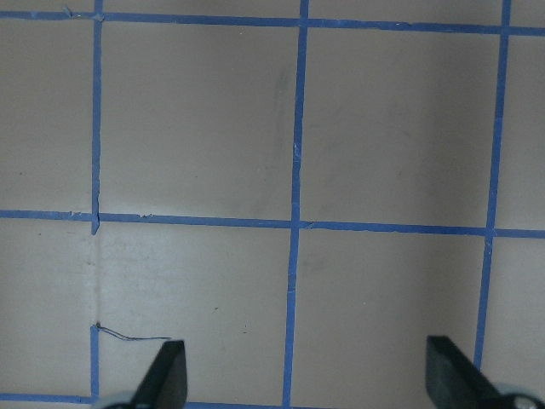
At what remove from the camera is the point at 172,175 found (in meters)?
0.482

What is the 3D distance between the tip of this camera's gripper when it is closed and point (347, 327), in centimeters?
35.8

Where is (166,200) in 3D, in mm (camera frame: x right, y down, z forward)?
(-132, -5, 485)

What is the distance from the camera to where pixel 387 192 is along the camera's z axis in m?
0.481

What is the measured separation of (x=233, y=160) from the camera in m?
0.480

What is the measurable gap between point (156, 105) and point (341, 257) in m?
0.291

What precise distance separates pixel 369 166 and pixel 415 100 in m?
0.095

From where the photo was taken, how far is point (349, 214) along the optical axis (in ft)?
1.586

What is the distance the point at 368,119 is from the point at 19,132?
0.423 m

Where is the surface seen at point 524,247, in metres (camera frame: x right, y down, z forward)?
(0.307, 0.053, 0.484)

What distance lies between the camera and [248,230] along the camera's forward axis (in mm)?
487

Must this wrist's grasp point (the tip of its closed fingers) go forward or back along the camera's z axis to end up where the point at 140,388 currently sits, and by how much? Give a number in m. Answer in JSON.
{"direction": "back", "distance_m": 0.047}

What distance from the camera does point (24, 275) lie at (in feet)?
1.625

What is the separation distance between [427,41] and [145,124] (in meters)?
0.349

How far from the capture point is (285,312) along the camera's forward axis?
0.495m

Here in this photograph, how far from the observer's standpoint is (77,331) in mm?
500

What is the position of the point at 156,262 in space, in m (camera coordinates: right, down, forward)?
(-0.146, 0.072, 0.492)

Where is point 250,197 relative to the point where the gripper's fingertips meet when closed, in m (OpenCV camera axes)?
(-0.040, -0.067, 0.323)

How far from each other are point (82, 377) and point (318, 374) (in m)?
0.302

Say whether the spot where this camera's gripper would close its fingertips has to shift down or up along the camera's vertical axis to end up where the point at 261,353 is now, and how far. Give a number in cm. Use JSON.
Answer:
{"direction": "down", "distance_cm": 13.0}

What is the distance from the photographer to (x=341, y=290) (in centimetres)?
49.2

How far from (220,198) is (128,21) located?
9.26 inches
